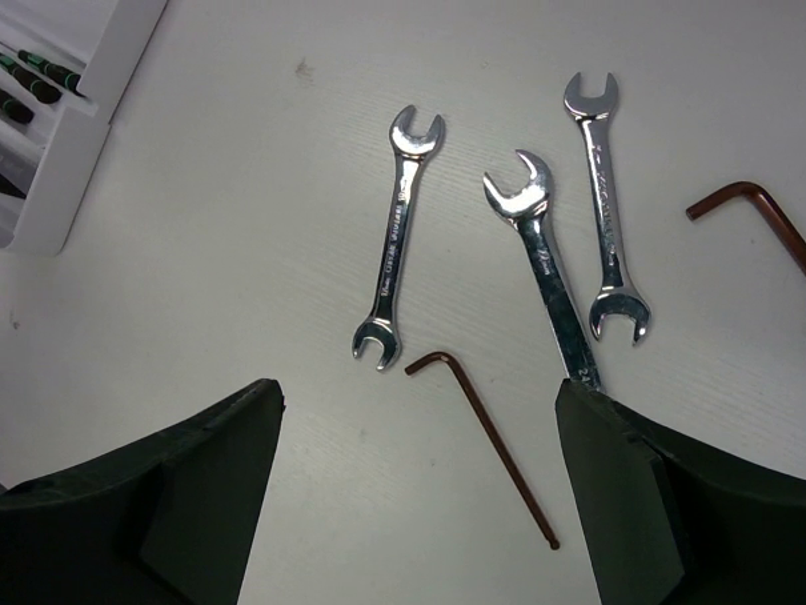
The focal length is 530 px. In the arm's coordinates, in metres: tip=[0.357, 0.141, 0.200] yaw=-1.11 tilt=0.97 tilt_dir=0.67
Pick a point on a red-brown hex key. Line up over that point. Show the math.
Red-brown hex key: at (760, 199)
Going straight down, the gripper lands at: (513, 373)
Error right in the image ≈ 0.141 m
Error up in the image ≈ 0.097 m
Image right, in the arm's axes = (cos(yaw), sin(yaw)) = (cos(-1.11), sin(-1.11)) = (0.445, -0.896)
Image up, in the arm's axes = (-sin(yaw), cos(yaw)) = (0.896, 0.445)
Move = error right × image right + error up × image up = 0.141 × (0.445, -0.896) + 0.097 × (0.896, 0.445) = (0.150, -0.083) m
New position = tip + move = (0.357, 0.141) + (0.150, -0.083) = (0.507, 0.058) m
Distance to move = √(0.150² + (-0.083)²) = 0.171 m
Lined up before the move (within 0.02 m)? 0.171 ≥ 0.02, so no
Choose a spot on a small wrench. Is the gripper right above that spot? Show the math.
Small wrench: at (413, 149)
Going straight down, the gripper lands at: (513, 373)
Error right in the image ≈ -0.063 m
Error up in the image ≈ 0.153 m
Image right, in the arm's axes = (cos(yaw), sin(yaw)) = (cos(-1.11), sin(-1.11)) = (0.445, -0.896)
Image up, in the arm's axes = (-sin(yaw), cos(yaw)) = (0.896, 0.445)
Move = error right × image right + error up × image up = -0.063 × (0.445, -0.896) + 0.153 × (0.896, 0.445) = (0.109, 0.125) m
New position = tip + move = (0.357, 0.141) + (0.109, 0.125) = (0.466, 0.266) m
Distance to move = √(0.109² + 0.125²) = 0.166 m
Lined up (within 0.02 m)? 0.166 ≥ 0.02, so no
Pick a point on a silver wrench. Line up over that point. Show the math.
Silver wrench: at (522, 209)
Going straight down, the gripper lands at: (513, 373)
Error right in the image ≈ 0.009 m
Error up in the image ≈ 0.104 m
Image right, in the arm's axes = (cos(yaw), sin(yaw)) = (cos(-1.11), sin(-1.11)) = (0.445, -0.896)
Image up, in the arm's axes = (-sin(yaw), cos(yaw)) = (0.896, 0.445)
Move = error right × image right + error up × image up = 0.009 × (0.445, -0.896) + 0.104 × (0.896, 0.445) = (0.097, 0.038) m
New position = tip + move = (0.357, 0.141) + (0.097, 0.038) = (0.454, 0.179) m
Distance to move = √(0.097² + 0.038²) = 0.104 m
Lined up before the move (within 0.02 m)? 0.104 ≥ 0.02, so no
